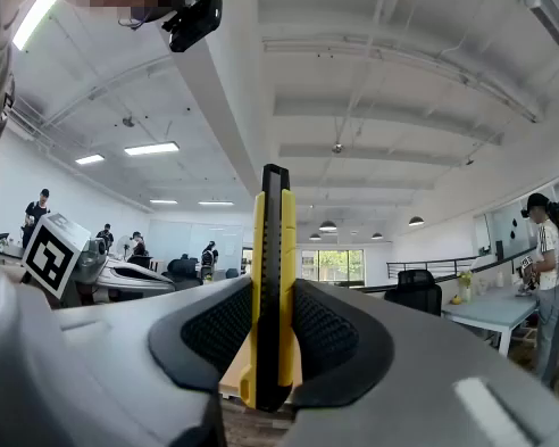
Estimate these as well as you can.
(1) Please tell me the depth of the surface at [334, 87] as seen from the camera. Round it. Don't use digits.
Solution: Two hundred nine centimetres
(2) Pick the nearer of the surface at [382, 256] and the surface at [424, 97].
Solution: The surface at [424, 97]
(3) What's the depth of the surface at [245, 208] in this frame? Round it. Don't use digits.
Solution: Six hundred fifty-six centimetres
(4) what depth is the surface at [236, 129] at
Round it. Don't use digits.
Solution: One hundred seventeen centimetres
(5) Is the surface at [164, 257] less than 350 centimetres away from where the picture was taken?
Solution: No
